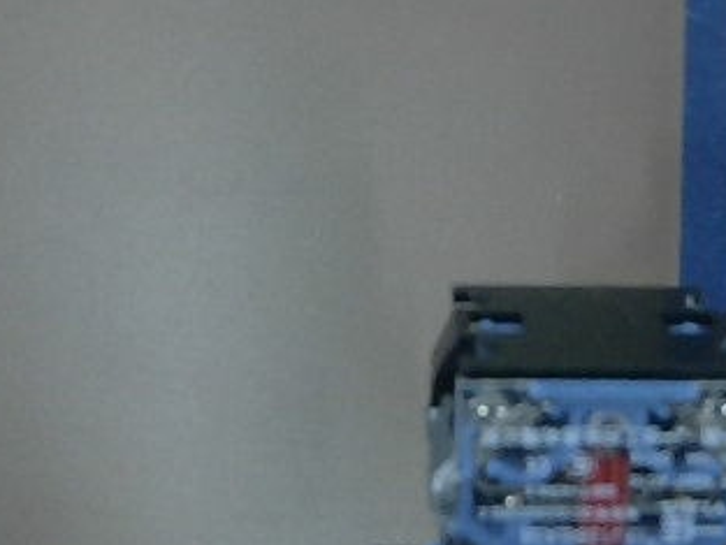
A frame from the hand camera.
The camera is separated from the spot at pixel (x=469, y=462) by 0.12m.
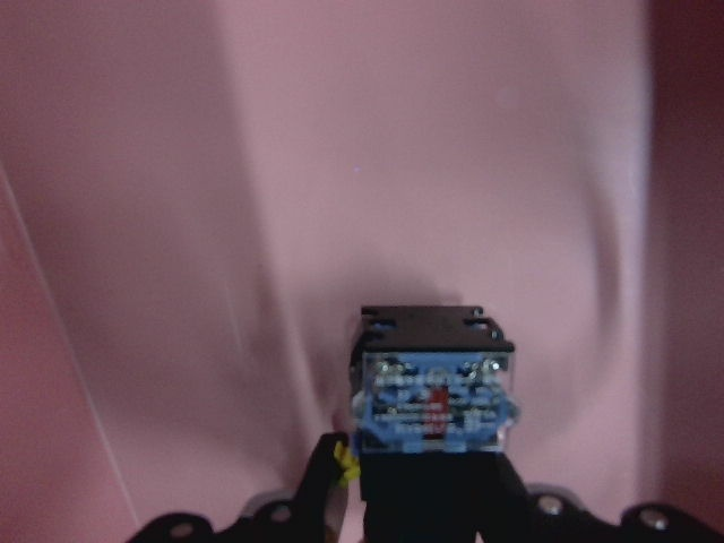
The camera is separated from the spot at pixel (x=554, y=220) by 0.14m.
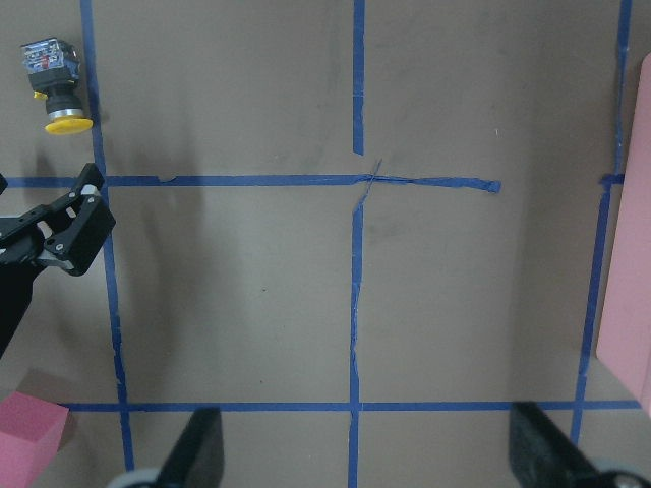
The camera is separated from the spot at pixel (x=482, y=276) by 0.47m.
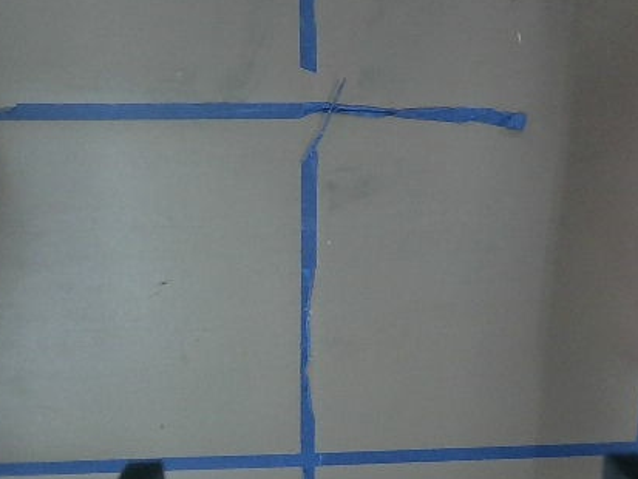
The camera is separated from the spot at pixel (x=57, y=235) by 0.44m.
